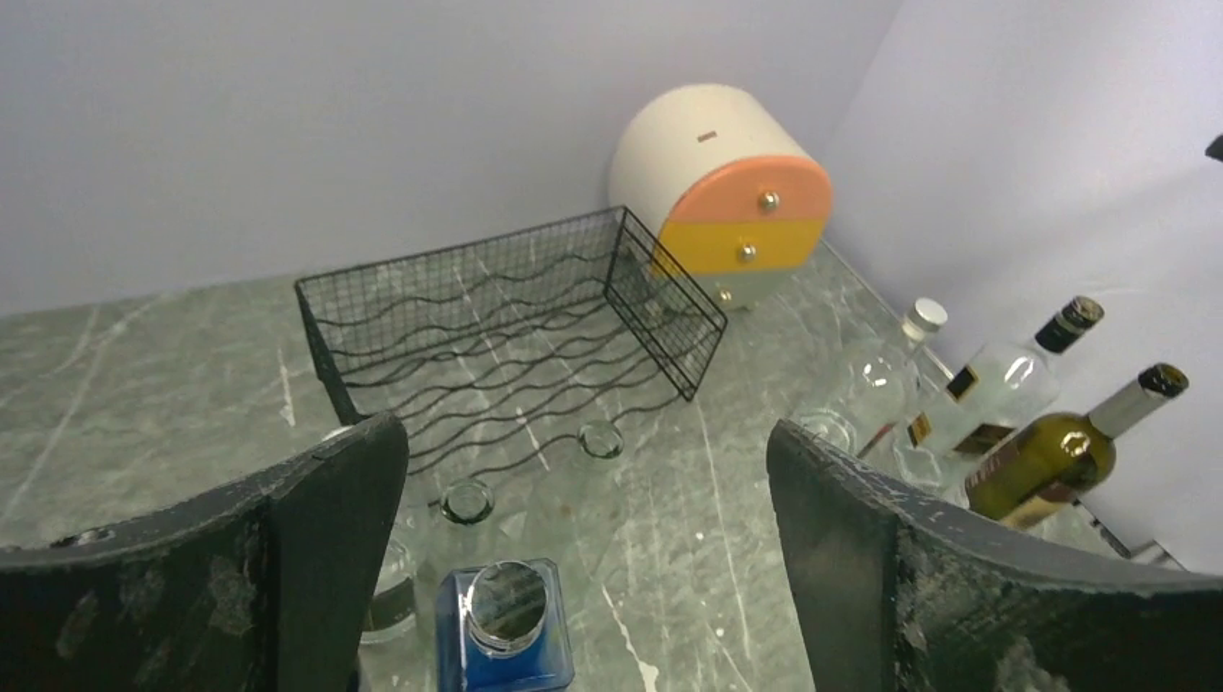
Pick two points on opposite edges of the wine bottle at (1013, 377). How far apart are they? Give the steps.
Actual size ≈ 23.0 cm
Endpoints: (923, 447), (1103, 309)
Size in the image = sqrt((1103 - 923)^2 + (447 - 309)^2) = 227 px
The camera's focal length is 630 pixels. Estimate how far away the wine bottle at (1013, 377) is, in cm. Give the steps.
Distance from the camera = focal length * actual size / size in the image = 630 * 23.0 / 227 = 63.8 cm
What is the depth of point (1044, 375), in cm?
60.2
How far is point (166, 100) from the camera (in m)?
0.571
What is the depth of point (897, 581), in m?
0.084
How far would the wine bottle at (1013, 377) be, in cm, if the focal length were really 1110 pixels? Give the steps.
Distance from the camera = focal length * actual size / size in the image = 1110 * 23.0 / 227 = 112.5 cm
